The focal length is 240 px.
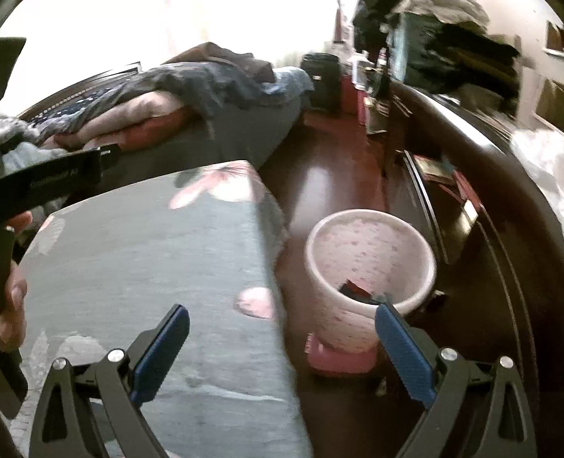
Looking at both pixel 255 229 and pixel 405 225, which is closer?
pixel 255 229

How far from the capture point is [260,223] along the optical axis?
0.316 metres

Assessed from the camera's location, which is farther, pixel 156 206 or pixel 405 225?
pixel 405 225

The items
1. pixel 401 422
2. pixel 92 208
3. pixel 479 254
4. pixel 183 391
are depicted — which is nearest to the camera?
pixel 183 391

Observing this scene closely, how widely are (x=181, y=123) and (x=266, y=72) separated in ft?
1.733

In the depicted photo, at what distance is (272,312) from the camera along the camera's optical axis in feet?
0.674

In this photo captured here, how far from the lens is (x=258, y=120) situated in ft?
3.423

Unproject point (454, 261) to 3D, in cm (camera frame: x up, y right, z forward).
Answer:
(-5.9, 33.2, 36.3)

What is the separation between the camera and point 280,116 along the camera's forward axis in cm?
134.9

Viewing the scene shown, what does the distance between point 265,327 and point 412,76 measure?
3.213 feet

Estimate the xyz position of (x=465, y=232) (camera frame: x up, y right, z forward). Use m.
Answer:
(-0.004, 0.462, 0.462)

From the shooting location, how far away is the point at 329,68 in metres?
2.144

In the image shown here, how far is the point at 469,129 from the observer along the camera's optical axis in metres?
0.298

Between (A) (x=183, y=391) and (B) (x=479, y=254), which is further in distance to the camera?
(B) (x=479, y=254)

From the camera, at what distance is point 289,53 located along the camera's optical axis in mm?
2342

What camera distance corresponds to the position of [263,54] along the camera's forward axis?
7.866ft

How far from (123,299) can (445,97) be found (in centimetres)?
85.5

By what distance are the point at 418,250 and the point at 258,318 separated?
0.321 metres

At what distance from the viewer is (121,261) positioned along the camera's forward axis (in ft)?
0.864

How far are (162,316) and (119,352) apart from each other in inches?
6.40

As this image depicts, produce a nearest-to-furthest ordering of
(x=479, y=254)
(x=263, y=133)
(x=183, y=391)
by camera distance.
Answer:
(x=183, y=391) < (x=479, y=254) < (x=263, y=133)

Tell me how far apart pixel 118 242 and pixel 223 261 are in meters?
0.187

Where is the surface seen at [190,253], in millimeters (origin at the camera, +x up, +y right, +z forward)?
(-29, -110, 268)
